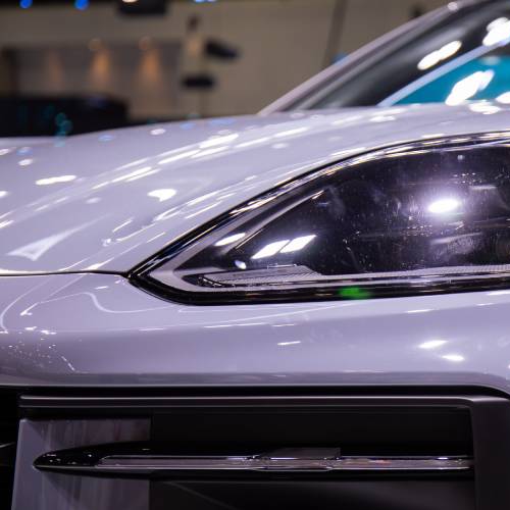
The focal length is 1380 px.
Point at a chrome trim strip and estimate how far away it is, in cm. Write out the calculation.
Location: (249, 462)
Endpoints: (35, 462), (472, 462)
Apparent span = 472 - 35 = 437 px
Real span ~ 44.9 cm
Depth = focal length * real span / apparent span = 1380 * 44.9 / 437 = 141.8 cm
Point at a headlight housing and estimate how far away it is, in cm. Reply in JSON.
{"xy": [423, 220], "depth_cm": 145.5}
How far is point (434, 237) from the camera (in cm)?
144.5
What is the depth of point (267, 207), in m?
1.485
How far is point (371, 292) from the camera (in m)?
1.397
